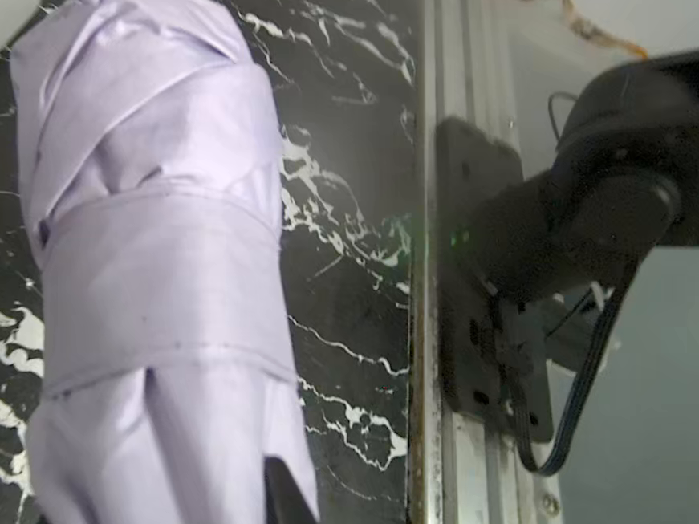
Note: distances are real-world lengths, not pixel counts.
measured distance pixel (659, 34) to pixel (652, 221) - 397 millimeters
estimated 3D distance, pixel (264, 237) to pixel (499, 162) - 366 millimeters
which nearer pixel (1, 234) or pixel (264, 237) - pixel (264, 237)
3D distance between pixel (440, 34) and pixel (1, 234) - 386 millimeters
